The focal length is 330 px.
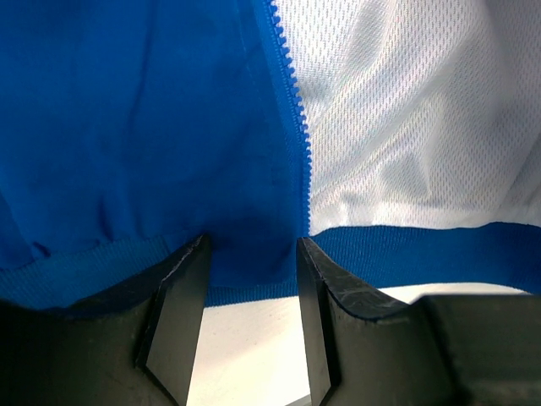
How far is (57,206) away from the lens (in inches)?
5.06

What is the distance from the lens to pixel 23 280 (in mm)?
140

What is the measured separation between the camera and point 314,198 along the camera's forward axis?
0.158 metres

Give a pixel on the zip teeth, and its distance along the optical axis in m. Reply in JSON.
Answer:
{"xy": [296, 101], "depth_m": 0.132}

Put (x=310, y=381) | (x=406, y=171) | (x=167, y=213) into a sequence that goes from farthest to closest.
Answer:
(x=406, y=171), (x=167, y=213), (x=310, y=381)

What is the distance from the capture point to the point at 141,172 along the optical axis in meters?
0.130

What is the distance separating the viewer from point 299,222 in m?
0.153

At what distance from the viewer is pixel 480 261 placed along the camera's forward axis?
0.198 m

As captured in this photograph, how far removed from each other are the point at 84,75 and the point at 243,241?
9.0cm

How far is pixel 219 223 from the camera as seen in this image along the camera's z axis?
14.6 centimetres

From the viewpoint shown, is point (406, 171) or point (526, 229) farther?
point (526, 229)

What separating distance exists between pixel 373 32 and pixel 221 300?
14.3 centimetres

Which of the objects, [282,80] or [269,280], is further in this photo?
[269,280]

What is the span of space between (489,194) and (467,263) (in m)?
0.044

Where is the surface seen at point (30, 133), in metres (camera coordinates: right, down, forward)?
(-0.084, -0.026, 0.117)

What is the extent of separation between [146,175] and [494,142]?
17.4cm

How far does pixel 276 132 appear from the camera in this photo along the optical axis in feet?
0.438

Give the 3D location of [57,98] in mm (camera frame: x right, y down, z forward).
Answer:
(-72, -37, 114)
